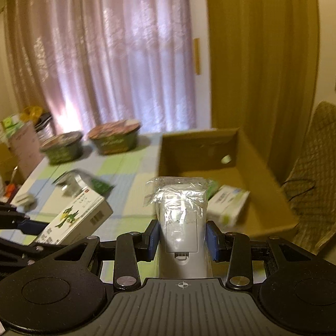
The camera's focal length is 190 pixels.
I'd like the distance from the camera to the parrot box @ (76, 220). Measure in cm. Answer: 18.5 centimeters
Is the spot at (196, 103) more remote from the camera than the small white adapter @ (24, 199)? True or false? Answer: true
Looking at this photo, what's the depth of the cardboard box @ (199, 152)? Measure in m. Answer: 0.529 meters
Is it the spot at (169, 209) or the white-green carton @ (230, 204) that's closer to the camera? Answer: the spot at (169, 209)
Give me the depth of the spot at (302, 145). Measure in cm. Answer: 80.7 centimeters
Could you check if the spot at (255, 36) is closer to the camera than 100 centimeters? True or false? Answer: true
